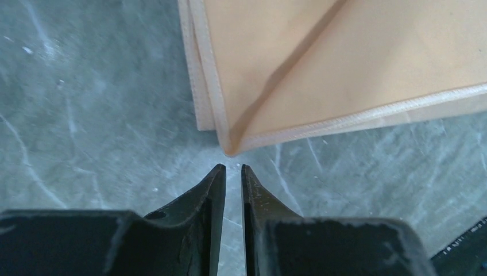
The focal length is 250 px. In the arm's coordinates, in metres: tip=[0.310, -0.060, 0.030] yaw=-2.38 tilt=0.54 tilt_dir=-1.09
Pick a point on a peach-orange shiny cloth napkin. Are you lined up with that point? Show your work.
Peach-orange shiny cloth napkin: at (308, 68)
Spot straight below the gripper: (230, 158)
Error right in the picture ~ 0.049 m
Error up in the picture ~ 0.057 m
Picture right, in the arm's axes = (cos(yaw), sin(yaw)) = (cos(-2.38), sin(-2.38)) = (-0.724, -0.690)
Picture up, in the arm's axes = (-sin(yaw), cos(yaw)) = (0.690, -0.724)
Move = error right * picture right + error up * picture up = 0.049 * (-0.724, -0.690) + 0.057 * (0.690, -0.724) = (0.004, -0.075) m
New position = tip + move = (0.310, -0.060) + (0.004, -0.075) = (0.314, -0.135) m
Length of the move = sqrt(0.004**2 + (-0.075)**2) = 0.075 m
Lined up (within 0.02 m)? 0.075 >= 0.02, so no
